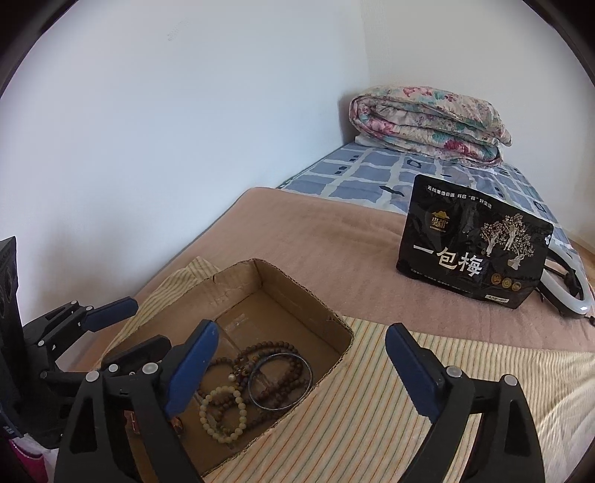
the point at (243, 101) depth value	0.444 m.
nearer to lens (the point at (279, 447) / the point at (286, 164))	The point at (279, 447).
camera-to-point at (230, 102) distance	0.414 m.
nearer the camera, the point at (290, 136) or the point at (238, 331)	The point at (238, 331).
